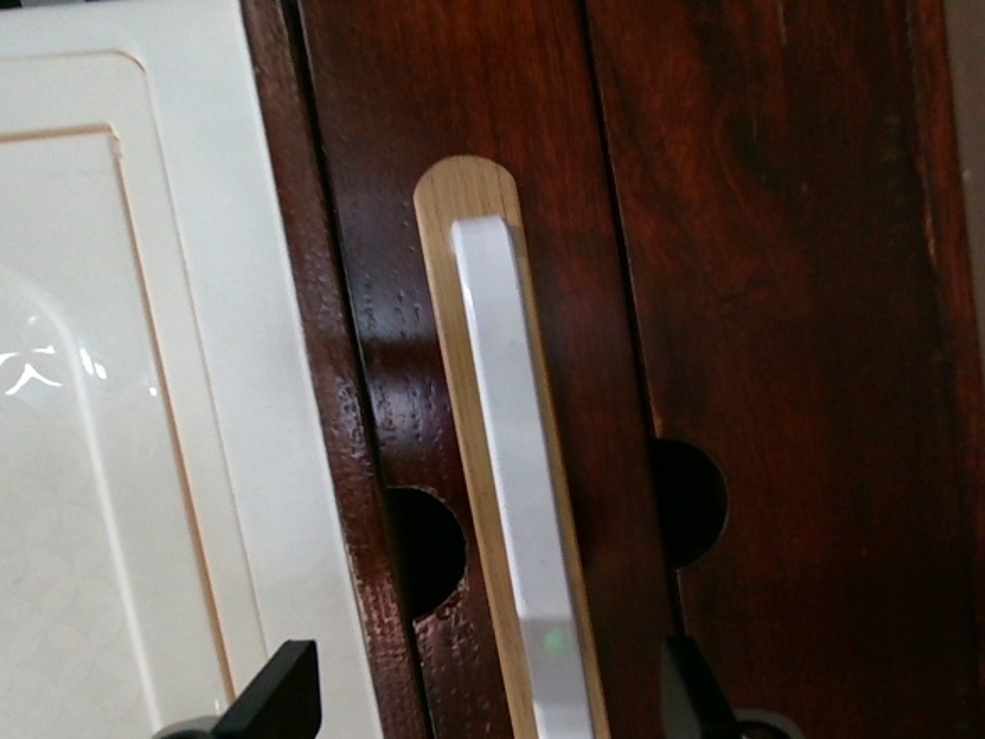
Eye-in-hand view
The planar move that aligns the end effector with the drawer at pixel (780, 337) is 0.086m right and 0.069m up.
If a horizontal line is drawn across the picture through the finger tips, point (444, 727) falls below it.
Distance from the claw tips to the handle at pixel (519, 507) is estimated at 0.031m.
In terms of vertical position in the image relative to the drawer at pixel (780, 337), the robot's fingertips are further down.
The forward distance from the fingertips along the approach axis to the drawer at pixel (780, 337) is 0.040m.
